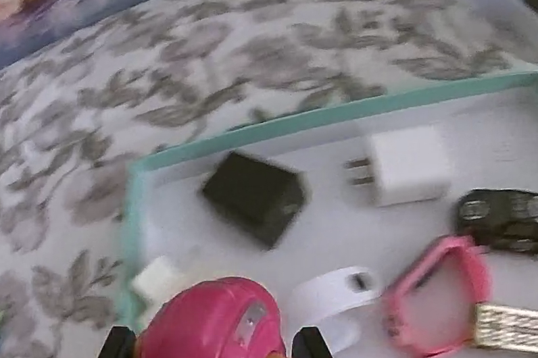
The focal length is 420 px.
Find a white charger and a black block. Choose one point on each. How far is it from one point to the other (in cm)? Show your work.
White charger: at (405, 164), depth ≈ 20.9 cm
Black block: at (257, 198), depth ≈ 23.0 cm
Offset across the image ≈ 8.4 cm
Depth offset = 23.0 - 20.9 = 2.1 cm
Distance = √(offset across the image² + depth offset²) = √(8.4² + 2.1²) = 8.7 cm
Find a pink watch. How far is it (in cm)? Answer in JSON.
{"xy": [439, 299], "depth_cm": 19.5}
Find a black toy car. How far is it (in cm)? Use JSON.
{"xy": [514, 221], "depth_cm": 17.4}
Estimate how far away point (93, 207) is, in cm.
31.1
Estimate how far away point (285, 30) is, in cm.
33.0
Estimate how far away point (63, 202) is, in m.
0.324
